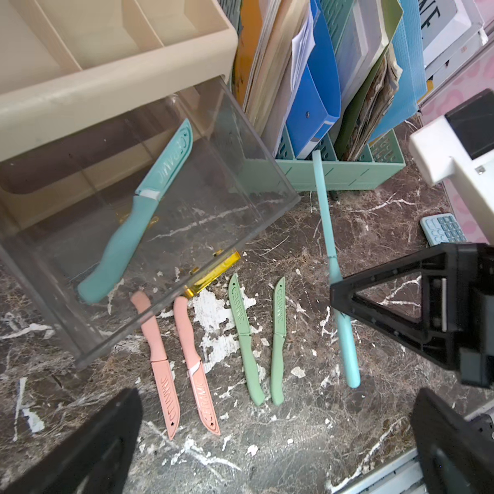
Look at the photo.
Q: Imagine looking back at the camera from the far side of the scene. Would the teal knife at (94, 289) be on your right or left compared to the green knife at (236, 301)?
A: right
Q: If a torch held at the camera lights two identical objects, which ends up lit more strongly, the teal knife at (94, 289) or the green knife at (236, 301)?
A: the teal knife
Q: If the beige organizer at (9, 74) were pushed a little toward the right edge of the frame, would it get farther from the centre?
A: no
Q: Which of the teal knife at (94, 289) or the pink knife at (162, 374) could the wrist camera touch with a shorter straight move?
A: the teal knife
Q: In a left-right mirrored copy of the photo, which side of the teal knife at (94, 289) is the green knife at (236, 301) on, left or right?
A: left
